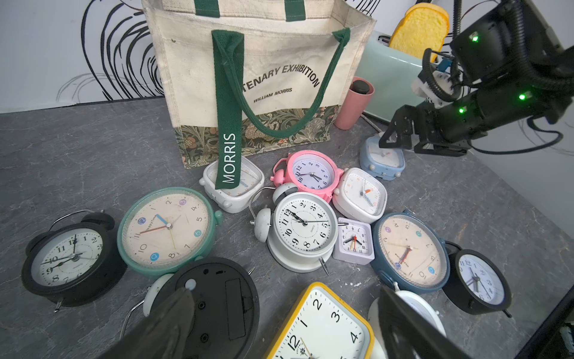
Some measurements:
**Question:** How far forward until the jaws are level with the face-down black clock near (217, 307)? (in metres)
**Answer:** About 0.082 m along the axis.

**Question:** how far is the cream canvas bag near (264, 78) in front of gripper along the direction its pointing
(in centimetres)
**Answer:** Close to 27.2 cm.

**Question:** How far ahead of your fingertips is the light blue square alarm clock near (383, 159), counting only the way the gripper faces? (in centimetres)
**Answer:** Around 35.9 cm to go.

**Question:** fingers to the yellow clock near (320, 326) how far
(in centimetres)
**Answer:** Approximately 20.6 cm.

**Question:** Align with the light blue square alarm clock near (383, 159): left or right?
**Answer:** Hmm, right.

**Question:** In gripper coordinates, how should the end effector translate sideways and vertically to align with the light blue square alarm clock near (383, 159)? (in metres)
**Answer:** Move the gripper 0.221 m right and 0.072 m down.

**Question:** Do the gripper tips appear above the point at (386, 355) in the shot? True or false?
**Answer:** True.

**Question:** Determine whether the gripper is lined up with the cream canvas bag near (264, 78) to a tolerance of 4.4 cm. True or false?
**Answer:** false

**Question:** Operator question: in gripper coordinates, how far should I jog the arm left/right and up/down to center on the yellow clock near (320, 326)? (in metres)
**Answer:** The alignment correction needed for the yellow clock near (320, 326) in the gripper's frame is 0.045 m right and 0.181 m down.

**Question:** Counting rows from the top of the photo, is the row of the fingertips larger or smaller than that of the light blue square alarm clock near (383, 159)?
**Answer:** The row number is larger for the fingertips.

